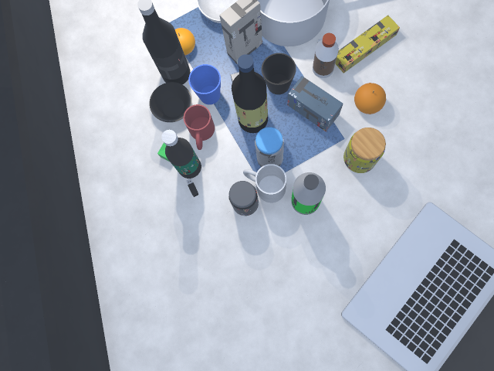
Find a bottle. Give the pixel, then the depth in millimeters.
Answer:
(181, 154), 1009 millimeters

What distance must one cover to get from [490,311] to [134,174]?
2.889 ft

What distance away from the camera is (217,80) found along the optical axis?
1166mm

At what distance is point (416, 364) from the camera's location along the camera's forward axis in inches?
40.25

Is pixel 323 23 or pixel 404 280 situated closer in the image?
pixel 404 280

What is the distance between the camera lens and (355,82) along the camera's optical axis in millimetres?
1194

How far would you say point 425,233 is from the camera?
3.559 feet

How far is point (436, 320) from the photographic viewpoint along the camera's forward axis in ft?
3.413

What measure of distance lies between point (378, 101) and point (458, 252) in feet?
1.296

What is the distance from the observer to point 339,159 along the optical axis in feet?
3.774

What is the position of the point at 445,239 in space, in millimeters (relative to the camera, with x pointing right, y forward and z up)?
(460, 1079, -126)

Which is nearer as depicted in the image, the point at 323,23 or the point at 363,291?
the point at 363,291

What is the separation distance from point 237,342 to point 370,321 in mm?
304

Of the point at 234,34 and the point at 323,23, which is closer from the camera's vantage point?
the point at 234,34

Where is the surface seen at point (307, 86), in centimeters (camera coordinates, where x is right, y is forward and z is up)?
(14.5, 112.0, 23.6)

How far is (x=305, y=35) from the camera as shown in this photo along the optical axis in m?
1.184

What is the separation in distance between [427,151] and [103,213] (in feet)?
2.665

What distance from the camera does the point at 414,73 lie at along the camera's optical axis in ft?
3.902
